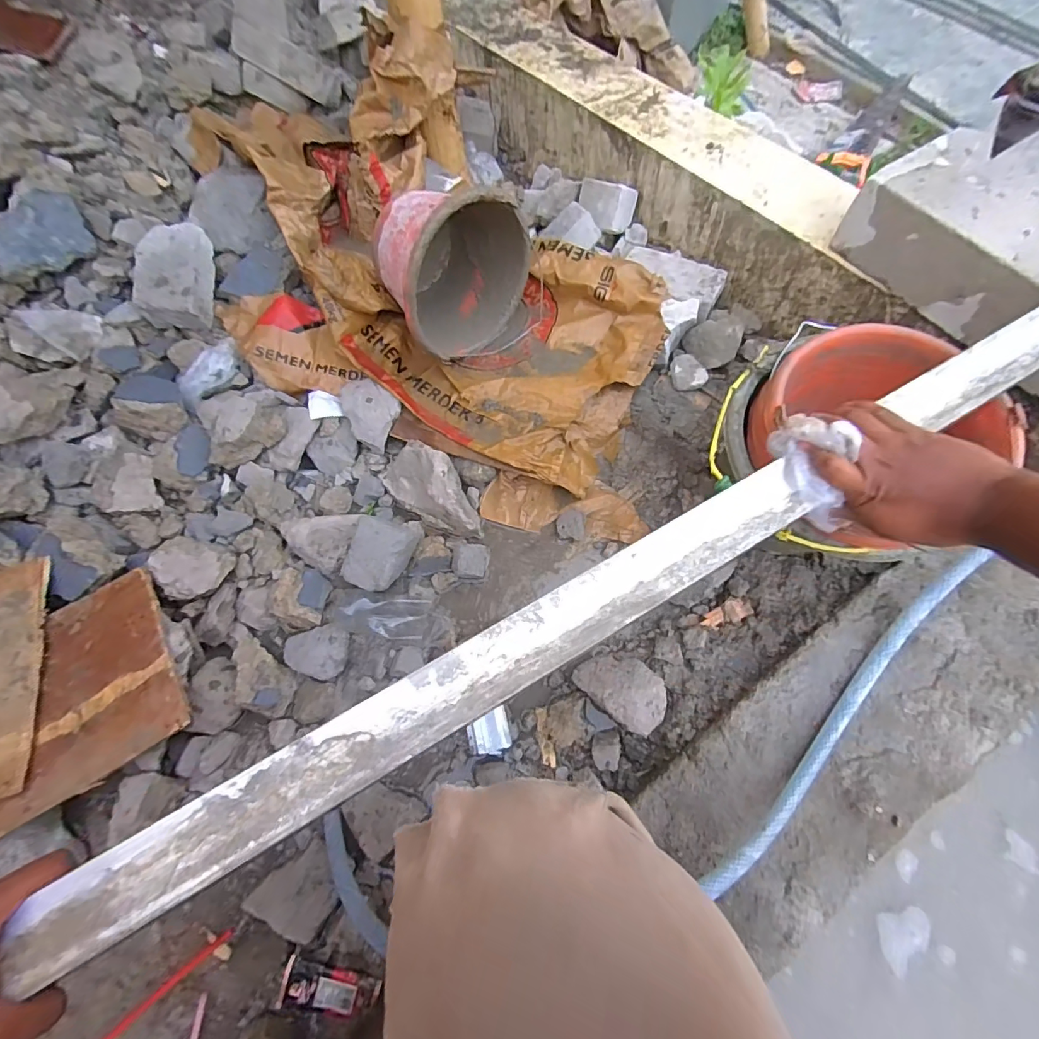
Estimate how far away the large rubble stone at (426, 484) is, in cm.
72.3
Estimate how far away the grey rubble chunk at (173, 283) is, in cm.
79.9
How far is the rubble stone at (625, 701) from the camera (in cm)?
61.1
